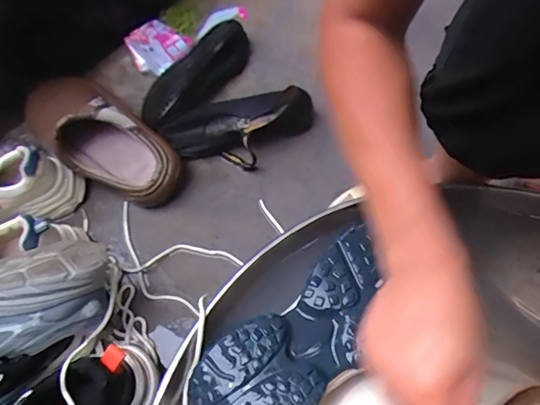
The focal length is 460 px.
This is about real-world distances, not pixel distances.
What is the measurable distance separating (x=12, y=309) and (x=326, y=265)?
34.3 cm

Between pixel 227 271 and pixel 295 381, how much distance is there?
24.8 cm

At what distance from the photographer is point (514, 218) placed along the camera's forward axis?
1.597ft

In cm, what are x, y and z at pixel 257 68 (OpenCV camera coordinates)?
(-2.2, -23.6, 81.1)

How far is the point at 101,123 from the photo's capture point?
0.66 metres

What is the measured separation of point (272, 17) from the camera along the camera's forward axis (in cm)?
87.4

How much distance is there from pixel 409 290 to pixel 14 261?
43.9cm

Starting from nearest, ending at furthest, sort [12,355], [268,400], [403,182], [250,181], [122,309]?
[403,182] → [268,400] → [12,355] → [122,309] → [250,181]

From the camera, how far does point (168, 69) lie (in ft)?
2.63

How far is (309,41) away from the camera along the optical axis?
95.4cm

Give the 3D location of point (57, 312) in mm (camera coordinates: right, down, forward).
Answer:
(-235, 122, 507)

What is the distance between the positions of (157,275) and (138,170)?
158mm

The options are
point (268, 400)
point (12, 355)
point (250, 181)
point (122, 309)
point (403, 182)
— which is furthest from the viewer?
point (250, 181)

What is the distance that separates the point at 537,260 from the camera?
1.519 ft

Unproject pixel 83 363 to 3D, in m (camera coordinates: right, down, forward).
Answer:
(-0.199, 0.171, 0.489)

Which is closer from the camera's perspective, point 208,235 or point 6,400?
point 6,400

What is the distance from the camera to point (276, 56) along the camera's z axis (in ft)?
2.88

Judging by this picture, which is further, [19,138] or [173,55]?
[19,138]

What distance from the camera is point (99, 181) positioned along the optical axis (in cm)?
66.3

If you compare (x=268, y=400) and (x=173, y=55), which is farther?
(x=173, y=55)

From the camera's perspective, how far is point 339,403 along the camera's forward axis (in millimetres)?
405

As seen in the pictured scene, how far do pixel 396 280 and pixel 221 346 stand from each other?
176 mm

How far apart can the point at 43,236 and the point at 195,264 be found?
7.69 inches
